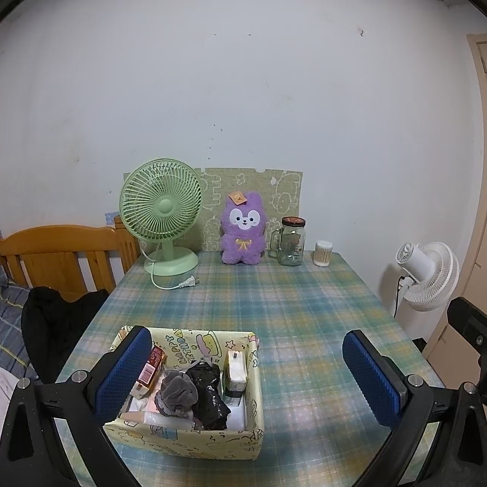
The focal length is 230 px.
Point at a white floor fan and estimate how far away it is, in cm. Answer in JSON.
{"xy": [431, 266], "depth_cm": 65.9}
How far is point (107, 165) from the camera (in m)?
0.632
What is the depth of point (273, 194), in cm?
72.8
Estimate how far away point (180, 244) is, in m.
0.781
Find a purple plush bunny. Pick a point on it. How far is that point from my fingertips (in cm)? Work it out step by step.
Where the fingertips would meet: at (245, 322), depth ≈ 13.1 cm
Purple plush bunny: at (244, 222), depth ≈ 67.6 cm
Ahead = object depth − fingertip depth = 67.6 − 13.1 = 54.5 cm
Right of the fingertips ≈ -0.5 cm
Down from the fingertips ≈ -15.3 cm
Total distance = √(ahead² + right² + down²) = √(54.5² + (-0.5)² + (-15.3)²) = 56.6 cm
